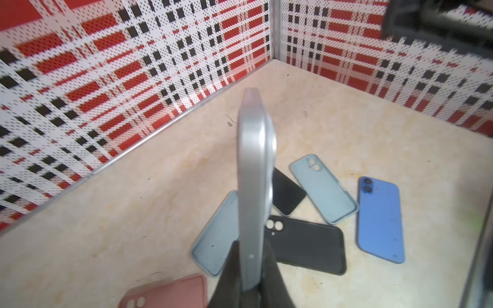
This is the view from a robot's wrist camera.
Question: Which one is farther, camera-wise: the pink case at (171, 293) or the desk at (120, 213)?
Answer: desk

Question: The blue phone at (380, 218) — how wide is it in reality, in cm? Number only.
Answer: 8.3

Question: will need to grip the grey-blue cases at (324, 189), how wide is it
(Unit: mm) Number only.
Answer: 76

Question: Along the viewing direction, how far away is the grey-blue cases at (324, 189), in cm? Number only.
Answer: 37.7

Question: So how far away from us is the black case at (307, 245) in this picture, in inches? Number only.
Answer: 12.5

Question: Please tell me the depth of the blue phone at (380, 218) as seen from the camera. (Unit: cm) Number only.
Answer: 32.9

